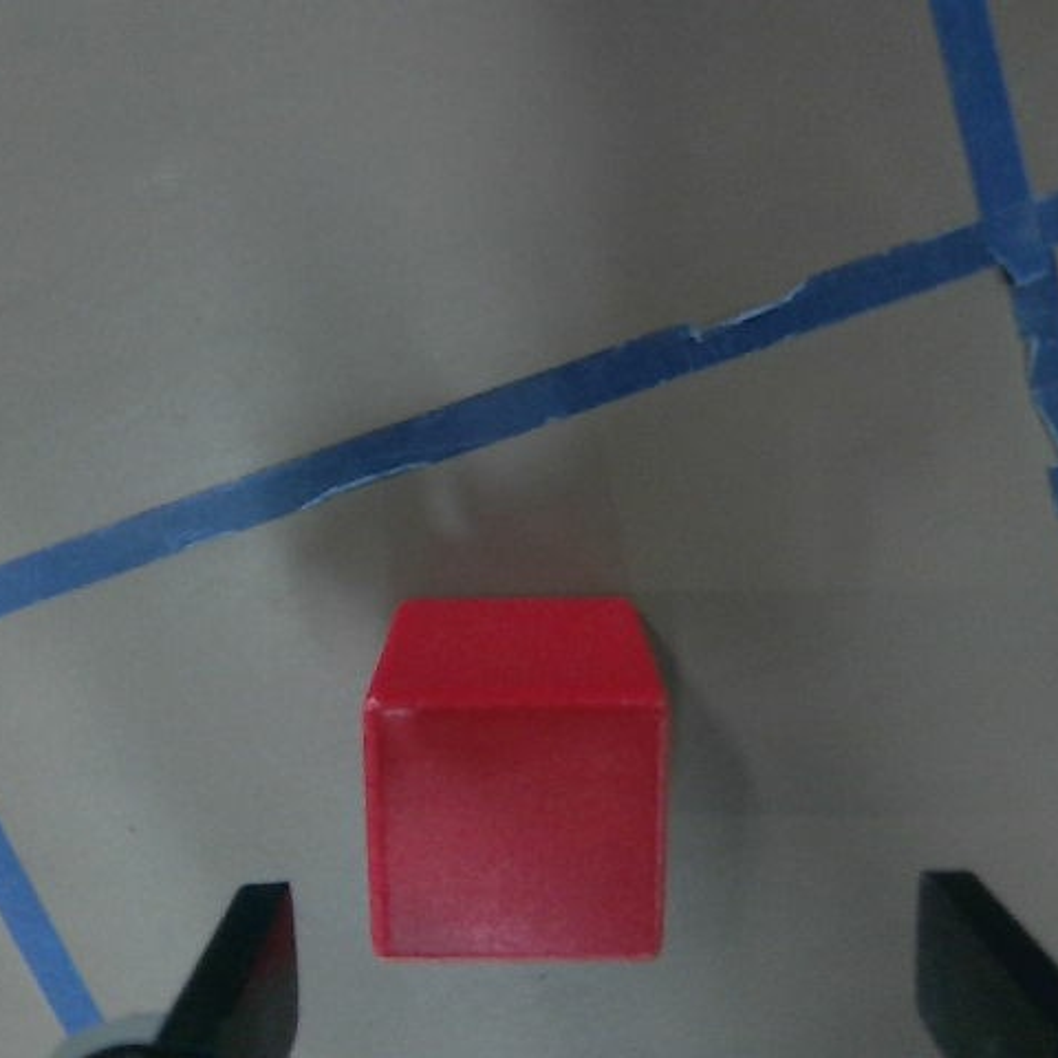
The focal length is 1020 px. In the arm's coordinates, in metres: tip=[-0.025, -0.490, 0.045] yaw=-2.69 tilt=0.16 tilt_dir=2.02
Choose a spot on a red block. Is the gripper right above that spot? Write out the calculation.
Red block: pixel (516, 710)
Where the gripper would land: (595, 871)
Error right in the image ≈ -0.012 m
Error up in the image ≈ 0.028 m
Image right, in the arm's axes = (cos(yaw), sin(yaw)) = (cos(-2.69), sin(-2.69)) = (-0.900, -0.436)
Image up, in the arm's axes = (-sin(yaw), cos(yaw)) = (0.436, -0.900)
Move = error right × image right + error up × image up = -0.012 × (-0.900, -0.436) + 0.028 × (0.436, -0.900) = (0.023, -0.020) m
Target = tip + move = (-0.025, -0.490) + (0.023, -0.020) = (-0.002, -0.510) m
Length of the move = √(0.023² + (-0.020)²) = 0.030 m
Lined up (within 0.02 m)? 0.030 ≥ 0.02, so no
